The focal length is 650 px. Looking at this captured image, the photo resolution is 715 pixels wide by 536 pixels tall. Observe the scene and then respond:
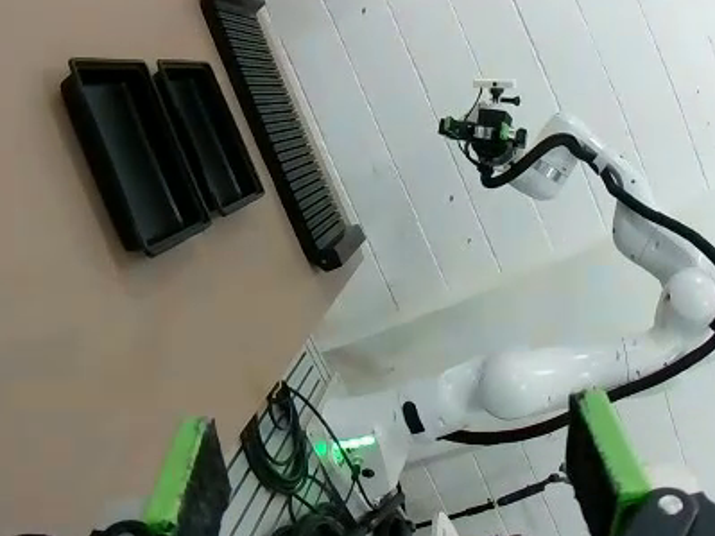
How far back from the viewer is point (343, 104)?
216.2 cm

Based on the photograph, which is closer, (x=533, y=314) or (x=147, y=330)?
(x=147, y=330)

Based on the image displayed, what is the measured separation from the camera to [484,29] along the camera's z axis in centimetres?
199.5

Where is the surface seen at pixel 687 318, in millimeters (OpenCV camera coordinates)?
(500, 84, 900)

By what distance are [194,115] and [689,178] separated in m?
1.803

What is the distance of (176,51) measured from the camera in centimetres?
78.2

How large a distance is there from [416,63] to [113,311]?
5.746 feet

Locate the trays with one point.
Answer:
[163,147]

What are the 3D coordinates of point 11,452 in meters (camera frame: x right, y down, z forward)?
(-0.222, 0.120, 0.363)

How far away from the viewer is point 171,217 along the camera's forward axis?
649 millimetres

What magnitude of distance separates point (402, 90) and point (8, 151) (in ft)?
5.834

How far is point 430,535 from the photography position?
127.4 centimetres

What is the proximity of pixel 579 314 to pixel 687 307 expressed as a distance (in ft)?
4.041

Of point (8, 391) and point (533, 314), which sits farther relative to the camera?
point (533, 314)

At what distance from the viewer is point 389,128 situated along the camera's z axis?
214.2 centimetres

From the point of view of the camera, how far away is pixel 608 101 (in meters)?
1.973

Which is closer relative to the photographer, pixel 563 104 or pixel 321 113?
pixel 563 104

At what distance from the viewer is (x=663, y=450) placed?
88.84 inches

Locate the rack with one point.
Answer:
(278, 117)
